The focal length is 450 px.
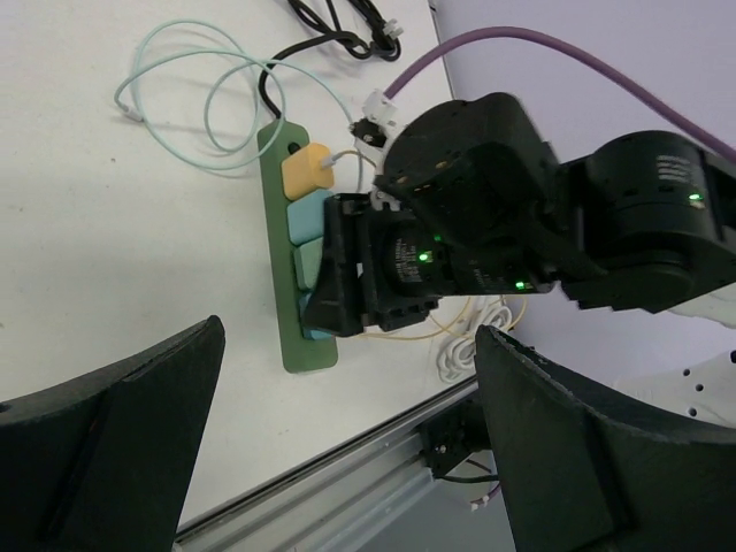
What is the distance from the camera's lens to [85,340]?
30.7 centimetres

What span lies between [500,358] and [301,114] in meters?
0.457

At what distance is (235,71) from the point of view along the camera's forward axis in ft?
1.479

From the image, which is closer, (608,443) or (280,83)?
(608,443)

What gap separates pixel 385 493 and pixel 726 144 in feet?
2.131

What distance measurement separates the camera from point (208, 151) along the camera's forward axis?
1.349 feet

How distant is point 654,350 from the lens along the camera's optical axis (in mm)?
712

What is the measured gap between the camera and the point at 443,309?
643mm

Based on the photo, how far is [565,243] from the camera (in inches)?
8.48

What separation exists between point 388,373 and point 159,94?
368mm

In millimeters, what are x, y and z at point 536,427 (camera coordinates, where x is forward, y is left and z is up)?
(95, -36, -31)

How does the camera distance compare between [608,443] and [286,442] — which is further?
[286,442]

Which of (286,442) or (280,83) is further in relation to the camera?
(280,83)

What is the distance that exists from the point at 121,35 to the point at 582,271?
1.309 ft

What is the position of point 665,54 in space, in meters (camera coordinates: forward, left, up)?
(0.665, -0.446, 0.335)

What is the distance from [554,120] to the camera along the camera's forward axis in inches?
30.55

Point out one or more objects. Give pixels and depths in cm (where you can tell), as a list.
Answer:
- yellow block (306, 173): 40.6 cm
- mint cable (207, 50)
- white coiled cable (472, 345)
- green socket strip (284, 230): 42.5 cm

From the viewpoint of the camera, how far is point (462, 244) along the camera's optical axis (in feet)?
0.782
